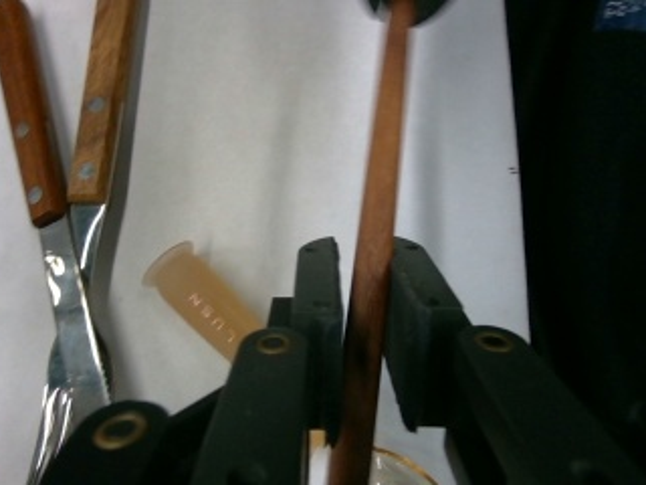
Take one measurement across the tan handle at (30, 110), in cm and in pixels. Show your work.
Actual size ≈ 1.4 cm
Endpoints: (8, 116), (47, 107)
Apparent size = sqrt((47 - 8)^2 + (116 - 107)^2) = 40 px
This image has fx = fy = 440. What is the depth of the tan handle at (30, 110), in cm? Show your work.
Depth = focal length * actual size / apparent size = 440 * 1.4 / 40 = 15.4 cm
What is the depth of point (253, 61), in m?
0.175
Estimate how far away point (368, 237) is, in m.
0.092
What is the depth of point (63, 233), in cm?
15.3
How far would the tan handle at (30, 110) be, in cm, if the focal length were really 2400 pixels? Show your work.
Depth = focal length * actual size / apparent size = 2400 * 1.4 / 40 = 84.0 cm
